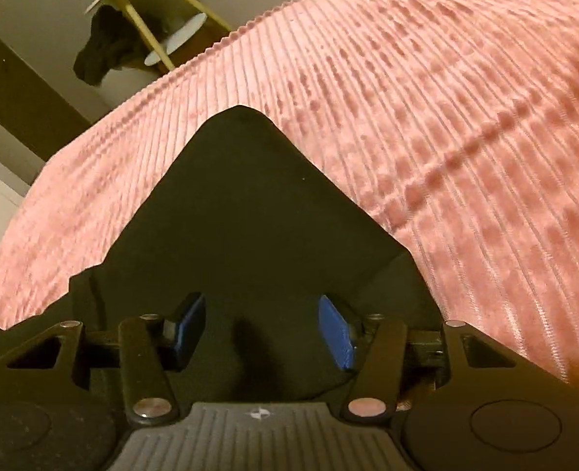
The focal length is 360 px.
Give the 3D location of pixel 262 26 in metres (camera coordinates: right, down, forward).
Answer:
(-0.029, -0.259, 0.401)

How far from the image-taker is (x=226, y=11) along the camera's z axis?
1.677m

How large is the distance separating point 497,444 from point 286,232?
137 millimetres

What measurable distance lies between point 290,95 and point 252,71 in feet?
0.306

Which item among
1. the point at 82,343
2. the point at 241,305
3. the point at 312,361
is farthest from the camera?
the point at 241,305

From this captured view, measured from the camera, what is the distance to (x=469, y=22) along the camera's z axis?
0.208 meters

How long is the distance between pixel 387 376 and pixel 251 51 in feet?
1.289

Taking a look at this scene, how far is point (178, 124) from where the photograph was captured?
1.234ft

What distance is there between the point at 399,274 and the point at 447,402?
0.089m

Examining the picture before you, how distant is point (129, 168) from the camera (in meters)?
0.386

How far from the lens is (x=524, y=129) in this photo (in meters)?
0.153

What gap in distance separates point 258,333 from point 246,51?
343mm

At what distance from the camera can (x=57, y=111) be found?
7.303 ft

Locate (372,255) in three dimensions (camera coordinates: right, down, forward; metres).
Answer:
(0.035, 0.008, 0.151)

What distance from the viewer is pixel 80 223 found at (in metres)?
0.392

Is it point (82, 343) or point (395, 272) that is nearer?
point (82, 343)

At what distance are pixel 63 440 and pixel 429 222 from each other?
0.535 ft

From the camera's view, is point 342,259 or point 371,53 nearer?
point 342,259

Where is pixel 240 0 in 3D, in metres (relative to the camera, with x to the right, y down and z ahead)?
(-0.237, -1.228, 1.617)

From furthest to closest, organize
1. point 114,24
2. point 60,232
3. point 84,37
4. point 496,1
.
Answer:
point 84,37 > point 114,24 > point 60,232 > point 496,1

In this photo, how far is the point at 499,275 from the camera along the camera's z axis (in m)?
0.133

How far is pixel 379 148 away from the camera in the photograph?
20.5 cm

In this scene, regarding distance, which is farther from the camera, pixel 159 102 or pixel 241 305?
pixel 159 102
